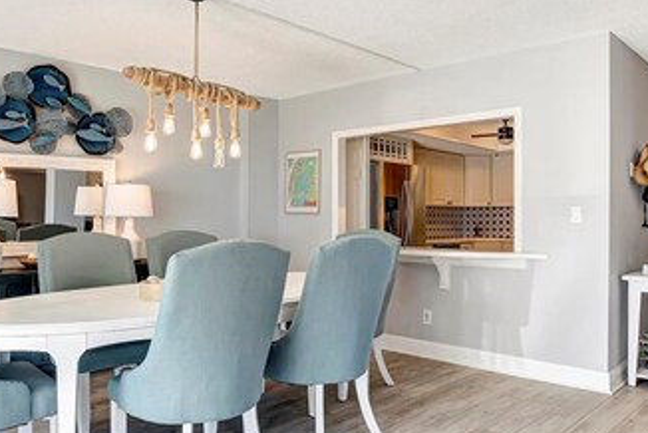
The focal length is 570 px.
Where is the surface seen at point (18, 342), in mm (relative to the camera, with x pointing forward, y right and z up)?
(1999, -1103, -454)

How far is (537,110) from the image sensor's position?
402 centimetres

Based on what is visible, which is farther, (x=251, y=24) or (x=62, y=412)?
(x=251, y=24)

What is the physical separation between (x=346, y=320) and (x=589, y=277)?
199cm

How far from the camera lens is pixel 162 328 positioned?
1.98 meters

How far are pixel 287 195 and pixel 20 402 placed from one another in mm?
3770

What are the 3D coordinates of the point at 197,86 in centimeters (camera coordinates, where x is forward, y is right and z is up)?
(289, -65, 67)

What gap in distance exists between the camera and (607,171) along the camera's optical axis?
12.2 ft

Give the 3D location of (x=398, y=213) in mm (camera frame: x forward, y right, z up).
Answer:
(6295, 793, 34)

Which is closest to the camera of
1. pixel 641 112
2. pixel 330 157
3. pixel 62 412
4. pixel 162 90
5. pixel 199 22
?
pixel 62 412

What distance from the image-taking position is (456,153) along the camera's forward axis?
773cm

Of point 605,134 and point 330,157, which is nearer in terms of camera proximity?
point 605,134

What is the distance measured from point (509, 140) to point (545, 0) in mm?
3557

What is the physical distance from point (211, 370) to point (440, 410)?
1.78 m

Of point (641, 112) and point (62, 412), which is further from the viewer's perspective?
point (641, 112)

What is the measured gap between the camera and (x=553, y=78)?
3.93 metres

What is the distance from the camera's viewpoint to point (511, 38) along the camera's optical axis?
385 centimetres

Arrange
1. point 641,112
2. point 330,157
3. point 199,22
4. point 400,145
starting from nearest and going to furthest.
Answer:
point 199,22 < point 641,112 < point 330,157 < point 400,145

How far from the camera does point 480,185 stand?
26.0 feet

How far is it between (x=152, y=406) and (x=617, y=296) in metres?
3.13

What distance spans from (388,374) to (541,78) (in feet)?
7.51

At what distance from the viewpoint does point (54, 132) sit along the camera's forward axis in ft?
13.3

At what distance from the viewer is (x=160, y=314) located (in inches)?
78.2
